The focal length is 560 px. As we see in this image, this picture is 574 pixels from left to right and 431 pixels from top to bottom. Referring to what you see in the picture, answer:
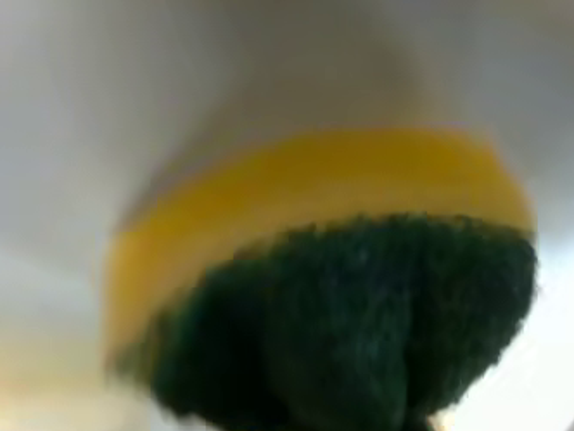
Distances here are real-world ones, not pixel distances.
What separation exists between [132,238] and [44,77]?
2.5 centimetres

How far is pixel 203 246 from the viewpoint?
0.084 meters

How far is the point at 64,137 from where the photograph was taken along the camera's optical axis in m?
0.081

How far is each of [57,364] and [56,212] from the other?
0.084 feet

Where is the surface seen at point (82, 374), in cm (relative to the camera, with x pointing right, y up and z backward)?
(-3.2, -2.5, -9.5)

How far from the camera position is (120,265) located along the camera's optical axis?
8.9 centimetres

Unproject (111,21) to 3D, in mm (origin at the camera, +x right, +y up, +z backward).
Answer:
(-22, 25, -75)

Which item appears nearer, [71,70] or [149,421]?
[71,70]

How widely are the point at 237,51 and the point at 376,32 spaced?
2.0 centimetres

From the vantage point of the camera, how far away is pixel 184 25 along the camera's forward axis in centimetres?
7.7

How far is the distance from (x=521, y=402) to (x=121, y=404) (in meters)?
0.087

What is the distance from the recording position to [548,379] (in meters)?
0.123

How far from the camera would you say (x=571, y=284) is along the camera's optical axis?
0.112m

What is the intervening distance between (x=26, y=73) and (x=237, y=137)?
28 mm

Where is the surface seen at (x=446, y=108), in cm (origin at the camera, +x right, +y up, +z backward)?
(2.6, 1.8, -8.9)

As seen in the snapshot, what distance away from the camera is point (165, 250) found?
86 millimetres

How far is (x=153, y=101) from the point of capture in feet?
0.264

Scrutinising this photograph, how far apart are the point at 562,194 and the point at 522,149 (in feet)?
0.050

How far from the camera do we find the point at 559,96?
3.65 inches
